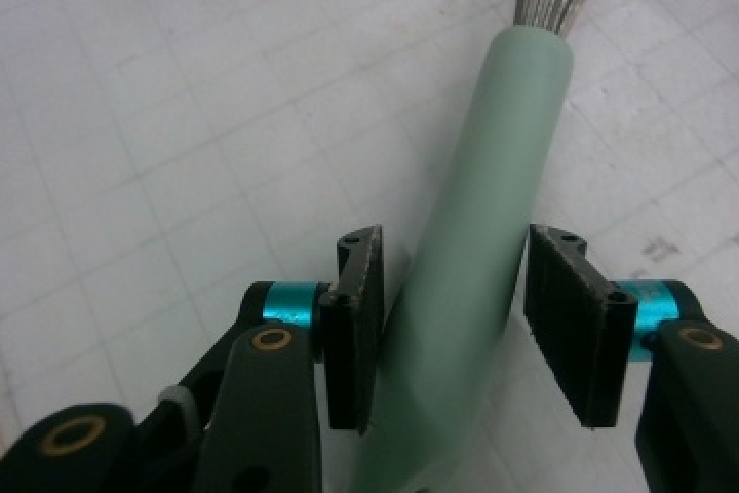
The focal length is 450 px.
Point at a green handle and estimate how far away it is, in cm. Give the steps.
Pixel: (448, 319)
Endpoints: (417, 251), (513, 280)
Size in pixels = √((513 − 417)² + (280 − 251)²) = 100 px
True size ≈ 1.9 cm
Depth = focal length × true size ÷ size in pixels = 450 × 1.9 ÷ 100 = 8.6 cm
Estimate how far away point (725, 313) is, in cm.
11.2
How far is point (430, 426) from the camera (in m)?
0.073
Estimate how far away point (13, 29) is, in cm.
14.1
